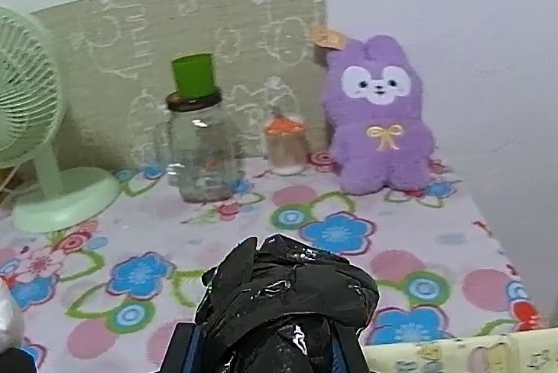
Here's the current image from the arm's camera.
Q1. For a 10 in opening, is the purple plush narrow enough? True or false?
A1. True.

